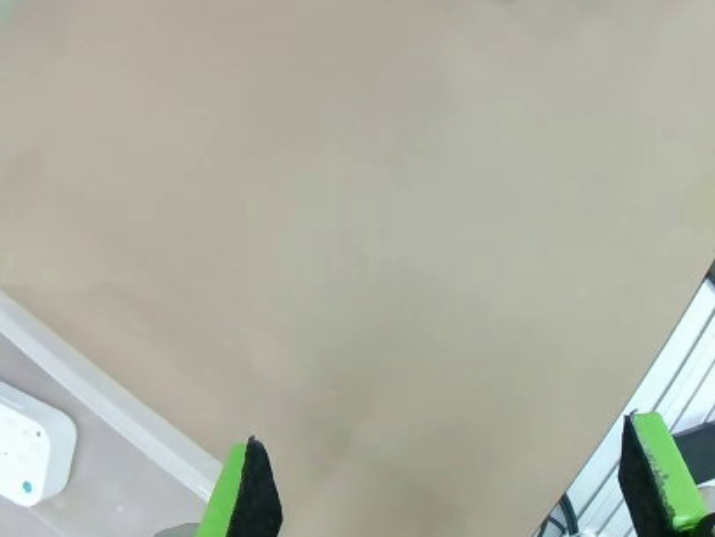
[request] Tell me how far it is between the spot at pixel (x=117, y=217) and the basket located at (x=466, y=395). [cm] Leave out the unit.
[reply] no basket visible
[request] Looking at this photo, what's the depth of the bare table located at (x=375, y=185)? [cm] Leave out the unit.
[reply] 45.4
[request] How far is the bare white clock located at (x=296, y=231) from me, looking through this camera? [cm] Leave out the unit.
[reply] not found
[request] how far is it the spot at pixel (x=30, y=259) to the spot at pixel (x=486, y=94)
[cm] Leave out the unit.
[reply] 37.5
